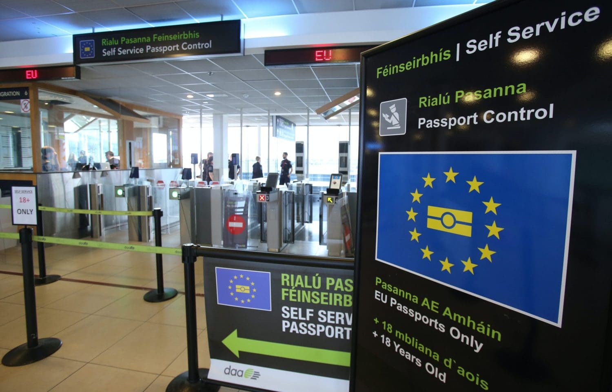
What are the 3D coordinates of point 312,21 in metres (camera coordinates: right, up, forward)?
(0.09, 2.30, 4.43)

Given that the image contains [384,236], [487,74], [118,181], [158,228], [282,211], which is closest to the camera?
[487,74]

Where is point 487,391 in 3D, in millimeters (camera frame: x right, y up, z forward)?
(552, -593, 1020)

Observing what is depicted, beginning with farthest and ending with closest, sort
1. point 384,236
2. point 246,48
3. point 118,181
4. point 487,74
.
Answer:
point 118,181 > point 246,48 > point 384,236 > point 487,74

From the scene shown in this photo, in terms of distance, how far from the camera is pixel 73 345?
2830 mm

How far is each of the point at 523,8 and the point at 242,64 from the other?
4988 mm

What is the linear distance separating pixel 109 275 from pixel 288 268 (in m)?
3.77

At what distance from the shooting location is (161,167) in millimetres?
9906

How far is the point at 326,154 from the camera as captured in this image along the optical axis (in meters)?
15.9

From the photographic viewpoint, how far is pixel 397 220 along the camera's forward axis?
1245 millimetres

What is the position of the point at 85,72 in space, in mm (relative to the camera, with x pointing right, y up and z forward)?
(-3826, 2134, 5816)

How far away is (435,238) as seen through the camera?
112 cm

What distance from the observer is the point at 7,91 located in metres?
6.33

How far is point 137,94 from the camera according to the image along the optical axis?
799 cm

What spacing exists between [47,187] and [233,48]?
4.73 m

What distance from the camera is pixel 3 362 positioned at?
8.50 ft

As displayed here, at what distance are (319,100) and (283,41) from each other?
4581 millimetres

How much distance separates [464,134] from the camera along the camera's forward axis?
104 centimetres

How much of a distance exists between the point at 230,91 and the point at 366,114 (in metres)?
6.94

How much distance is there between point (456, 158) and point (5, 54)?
7499 mm

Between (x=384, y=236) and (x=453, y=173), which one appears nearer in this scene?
(x=453, y=173)

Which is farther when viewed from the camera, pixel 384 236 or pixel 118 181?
pixel 118 181

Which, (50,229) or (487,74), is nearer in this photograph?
(487,74)
